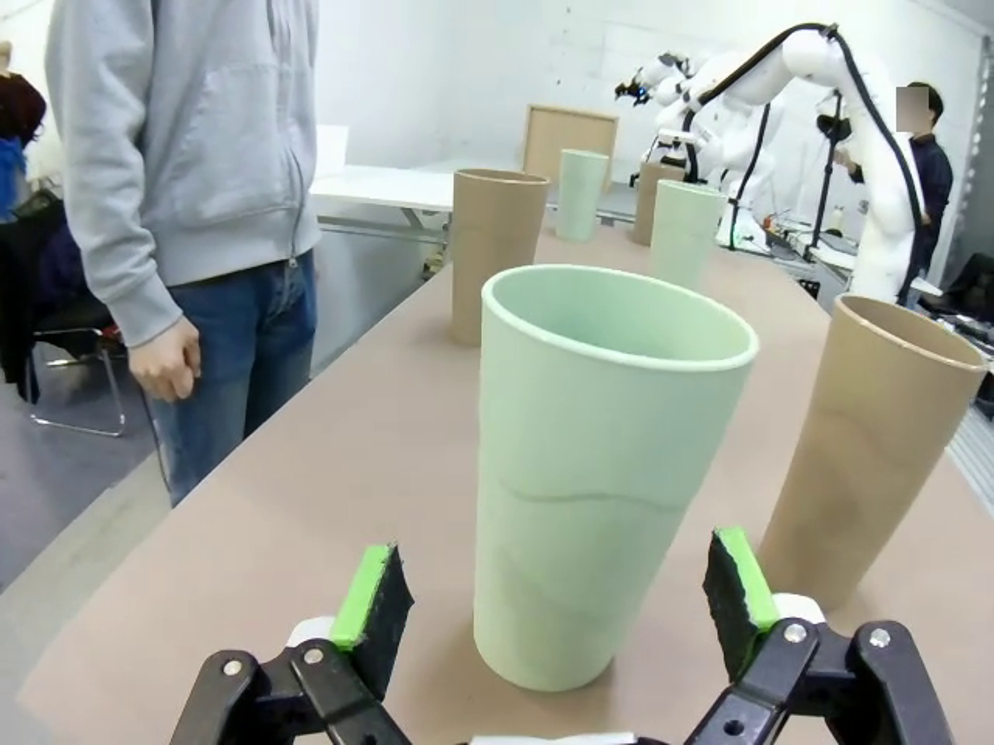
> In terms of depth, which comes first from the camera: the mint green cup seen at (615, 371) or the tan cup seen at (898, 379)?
The mint green cup.
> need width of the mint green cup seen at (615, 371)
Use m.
0.073 meters.
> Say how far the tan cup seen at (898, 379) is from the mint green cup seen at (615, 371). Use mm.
152 millimeters.
